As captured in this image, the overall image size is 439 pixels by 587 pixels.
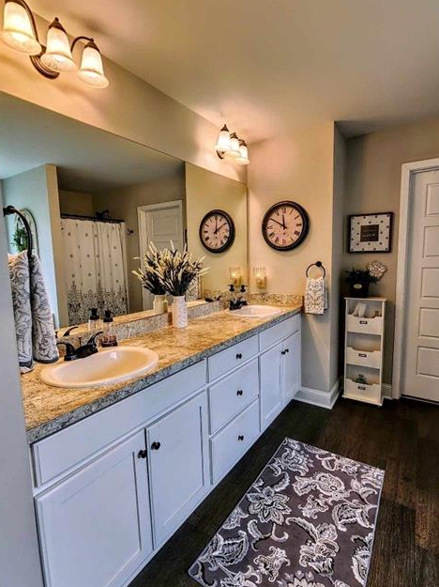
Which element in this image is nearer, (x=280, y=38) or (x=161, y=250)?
(x=280, y=38)

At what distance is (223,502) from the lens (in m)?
1.74

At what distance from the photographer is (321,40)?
62.5 inches

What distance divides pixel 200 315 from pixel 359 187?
1.94 metres

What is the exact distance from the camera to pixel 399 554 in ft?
4.69

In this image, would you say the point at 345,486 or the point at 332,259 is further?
the point at 332,259

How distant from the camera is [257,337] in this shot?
2121mm

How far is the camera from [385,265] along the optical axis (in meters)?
2.86

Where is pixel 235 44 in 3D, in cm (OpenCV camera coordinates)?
(9, -130, 160)

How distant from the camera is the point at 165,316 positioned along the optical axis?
2.17 meters

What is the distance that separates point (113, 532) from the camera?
1164mm

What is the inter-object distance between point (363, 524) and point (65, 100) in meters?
2.62

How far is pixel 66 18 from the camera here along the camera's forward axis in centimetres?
140

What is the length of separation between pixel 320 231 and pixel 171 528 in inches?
91.4

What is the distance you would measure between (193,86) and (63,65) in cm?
87

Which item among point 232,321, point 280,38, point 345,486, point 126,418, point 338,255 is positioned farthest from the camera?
point 338,255

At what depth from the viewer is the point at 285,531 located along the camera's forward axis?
5.13ft

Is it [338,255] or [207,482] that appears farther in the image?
[338,255]

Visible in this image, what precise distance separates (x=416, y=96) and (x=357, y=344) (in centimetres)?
208

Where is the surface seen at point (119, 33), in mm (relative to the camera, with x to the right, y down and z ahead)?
(-493, -1281, 1502)

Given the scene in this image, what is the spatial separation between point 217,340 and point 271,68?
164 centimetres

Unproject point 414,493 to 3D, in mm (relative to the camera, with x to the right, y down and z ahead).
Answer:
(1137, 1168, 1793)

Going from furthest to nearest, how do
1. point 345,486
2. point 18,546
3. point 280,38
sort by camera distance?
point 345,486 → point 280,38 → point 18,546
